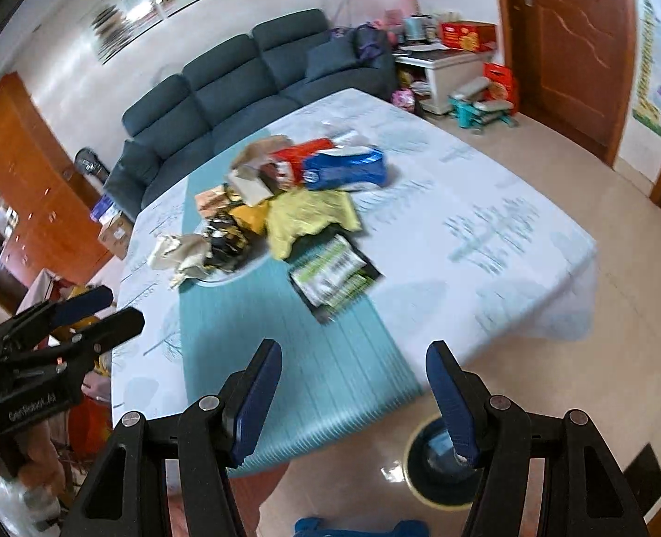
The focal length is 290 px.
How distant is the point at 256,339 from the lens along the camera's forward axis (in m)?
0.29

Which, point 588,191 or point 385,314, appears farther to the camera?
point 588,191

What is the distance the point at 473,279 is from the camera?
261mm

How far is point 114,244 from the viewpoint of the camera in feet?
6.26

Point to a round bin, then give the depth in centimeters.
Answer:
(439, 460), 63.3 centimeters

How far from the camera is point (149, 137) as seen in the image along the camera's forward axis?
1718 millimetres

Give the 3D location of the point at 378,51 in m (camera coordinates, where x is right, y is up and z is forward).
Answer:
(0.307, 1.569, 1.592)

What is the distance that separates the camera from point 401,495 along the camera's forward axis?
0.68m

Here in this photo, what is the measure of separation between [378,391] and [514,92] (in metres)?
2.37

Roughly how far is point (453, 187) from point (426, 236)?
0.09 metres

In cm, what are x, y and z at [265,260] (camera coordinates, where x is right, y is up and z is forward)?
(-8.4, 1.1, 36.4)

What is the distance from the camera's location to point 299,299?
31.0cm

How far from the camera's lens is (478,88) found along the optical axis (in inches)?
60.98

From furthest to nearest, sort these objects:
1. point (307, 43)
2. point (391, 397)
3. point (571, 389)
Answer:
1. point (307, 43)
2. point (571, 389)
3. point (391, 397)

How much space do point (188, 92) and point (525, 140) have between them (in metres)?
2.47

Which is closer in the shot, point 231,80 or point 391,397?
point 391,397

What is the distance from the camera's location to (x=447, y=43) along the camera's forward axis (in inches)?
60.68

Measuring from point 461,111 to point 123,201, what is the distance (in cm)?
235.0
